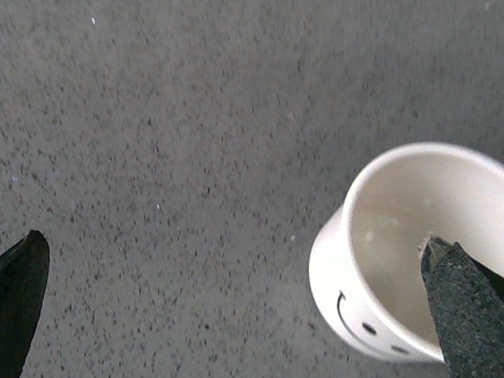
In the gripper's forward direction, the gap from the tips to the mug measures 0.093 m.
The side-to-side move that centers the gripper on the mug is 0.132 m right.
